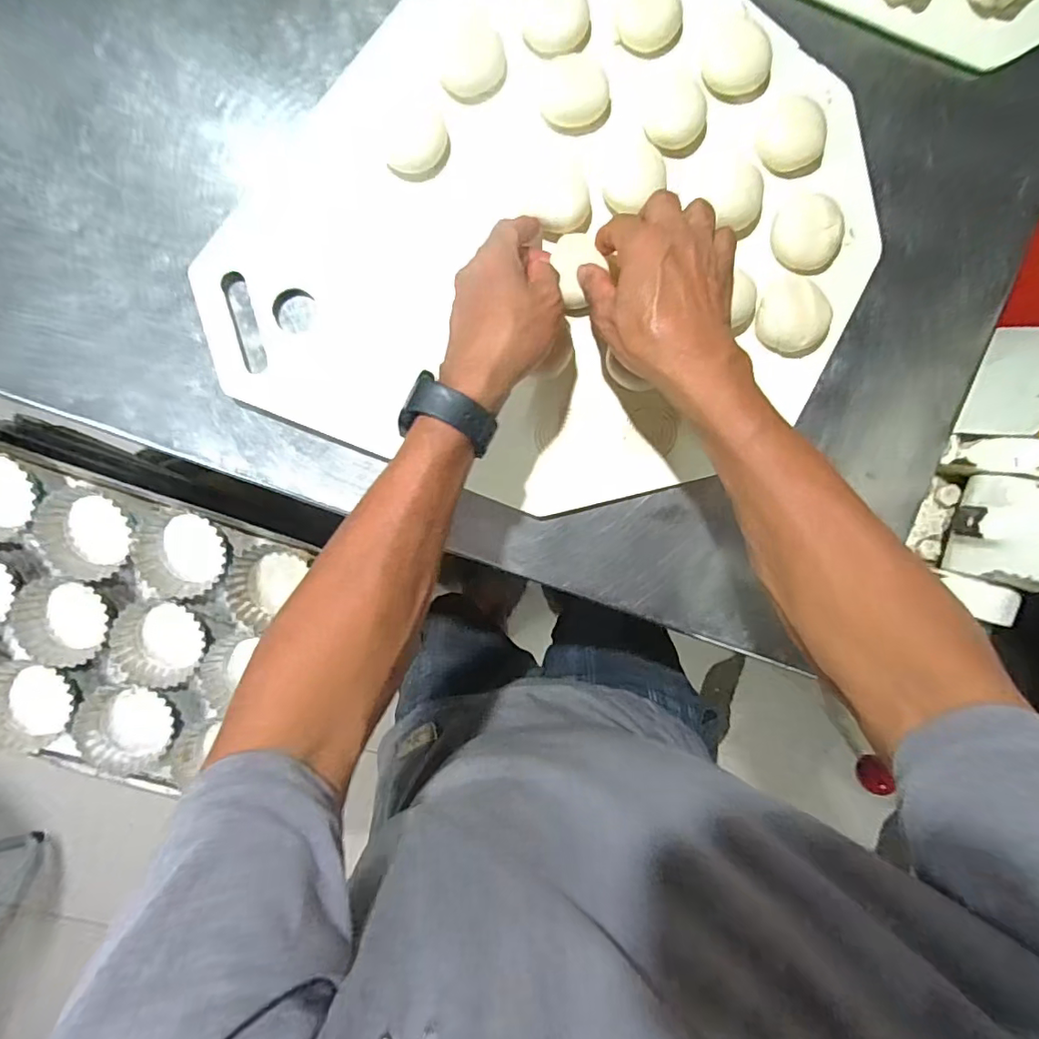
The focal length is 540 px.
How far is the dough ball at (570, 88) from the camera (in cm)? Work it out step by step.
Edges: (574, 54), (574, 133)
Physical size ≈ 5.9 cm
Size in pixels = 133 − 54 = 79 px
Distance from the camera = focal length × physical size ÷ size in pixels = 540 × 5.9 ÷ 79 = 40.3 cm
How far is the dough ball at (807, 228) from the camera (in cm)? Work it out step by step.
Edges: (807, 192), (807, 275)
Physical size ≈ 6.4 cm
Size in pixels = 275 − 192 = 83 px
Distance from the camera = focal length × physical size ÷ size in pixels = 540 × 6.4 ÷ 83 = 41.6 cm
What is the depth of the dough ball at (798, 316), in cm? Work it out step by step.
Edges: (793, 274), (793, 358)
Physical size ≈ 6.5 cm
Size in pixels = 358 − 274 = 84 px
Distance from the camera = focal length × physical size ÷ size in pixels = 540 × 6.5 ÷ 84 = 41.8 cm
